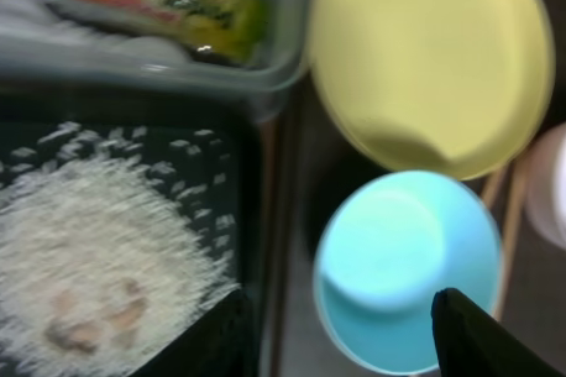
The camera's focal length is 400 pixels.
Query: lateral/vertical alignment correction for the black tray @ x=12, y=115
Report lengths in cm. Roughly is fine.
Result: Left 17 cm / up 1 cm
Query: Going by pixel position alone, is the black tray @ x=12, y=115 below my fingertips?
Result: No
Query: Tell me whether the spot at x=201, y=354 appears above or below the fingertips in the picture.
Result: Below
